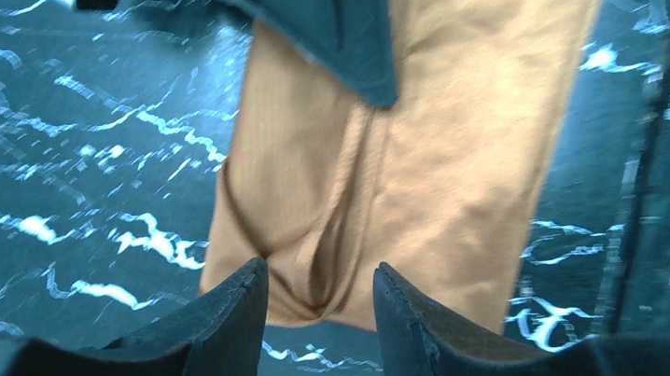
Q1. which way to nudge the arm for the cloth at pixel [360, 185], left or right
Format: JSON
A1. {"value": "right"}

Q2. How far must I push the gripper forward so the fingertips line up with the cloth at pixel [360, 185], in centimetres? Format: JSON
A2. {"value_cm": 6.9}

